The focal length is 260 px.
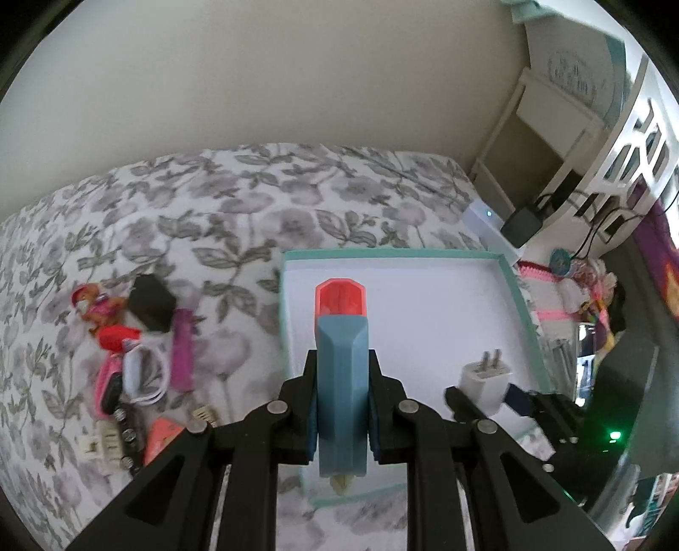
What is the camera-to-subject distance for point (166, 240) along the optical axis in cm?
26.5

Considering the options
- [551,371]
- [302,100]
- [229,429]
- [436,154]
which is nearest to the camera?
[229,429]

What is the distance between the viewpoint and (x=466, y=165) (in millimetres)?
522

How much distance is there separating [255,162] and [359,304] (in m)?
0.351

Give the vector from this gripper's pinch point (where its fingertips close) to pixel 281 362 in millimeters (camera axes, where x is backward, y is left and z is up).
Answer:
(-97, 52, -30)

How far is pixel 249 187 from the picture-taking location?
0.325m

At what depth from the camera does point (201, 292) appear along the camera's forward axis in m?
0.245

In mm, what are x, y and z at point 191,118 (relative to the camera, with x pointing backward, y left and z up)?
(-328, 259, 304)

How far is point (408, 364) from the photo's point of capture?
0.243 meters

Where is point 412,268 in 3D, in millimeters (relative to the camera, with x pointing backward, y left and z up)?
(-297, -87, 27)

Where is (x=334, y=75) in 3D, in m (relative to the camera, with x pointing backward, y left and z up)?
(-0.327, 0.006, 0.365)

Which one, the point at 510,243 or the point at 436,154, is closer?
the point at 510,243

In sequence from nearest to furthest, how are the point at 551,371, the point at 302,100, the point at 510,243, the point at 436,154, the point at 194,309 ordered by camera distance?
the point at 194,309, the point at 551,371, the point at 510,243, the point at 302,100, the point at 436,154

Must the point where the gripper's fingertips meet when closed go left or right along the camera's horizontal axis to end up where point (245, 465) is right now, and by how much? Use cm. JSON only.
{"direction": "left", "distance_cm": 2.3}

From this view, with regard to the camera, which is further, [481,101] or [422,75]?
[481,101]

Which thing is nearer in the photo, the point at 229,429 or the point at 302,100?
the point at 229,429

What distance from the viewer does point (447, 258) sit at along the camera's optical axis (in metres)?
0.298

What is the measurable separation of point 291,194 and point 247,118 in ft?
0.660

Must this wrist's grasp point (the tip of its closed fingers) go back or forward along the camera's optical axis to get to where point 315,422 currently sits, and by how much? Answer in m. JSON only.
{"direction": "back", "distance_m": 0.048}

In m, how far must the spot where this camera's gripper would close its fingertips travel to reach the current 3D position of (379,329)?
0.131

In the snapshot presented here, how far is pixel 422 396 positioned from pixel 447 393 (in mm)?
60

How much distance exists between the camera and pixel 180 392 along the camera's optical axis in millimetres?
196

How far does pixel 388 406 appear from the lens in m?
0.080

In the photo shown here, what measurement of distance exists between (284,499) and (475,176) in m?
0.686

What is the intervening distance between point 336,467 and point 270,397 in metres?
0.143

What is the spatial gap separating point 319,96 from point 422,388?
46.4 cm

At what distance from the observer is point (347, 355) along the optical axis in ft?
0.294
